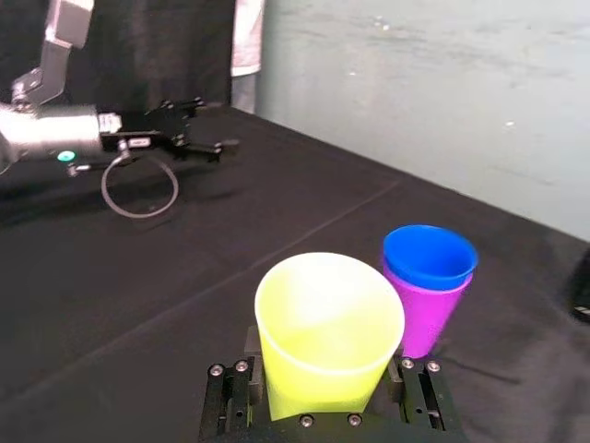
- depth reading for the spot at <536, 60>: 0.619m.
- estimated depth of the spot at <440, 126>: 0.787m.
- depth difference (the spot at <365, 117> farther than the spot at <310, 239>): 0.501m.
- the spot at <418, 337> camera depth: 0.271m.
